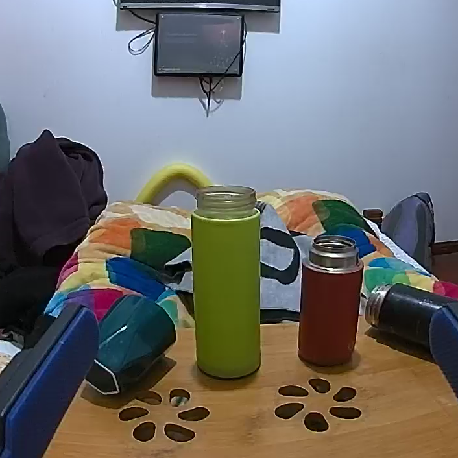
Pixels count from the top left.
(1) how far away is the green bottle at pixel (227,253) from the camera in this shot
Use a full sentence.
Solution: From the viewpoint of this photo, the green bottle at pixel (227,253) is 33.3cm away.
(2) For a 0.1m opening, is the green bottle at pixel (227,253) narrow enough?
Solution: Yep.
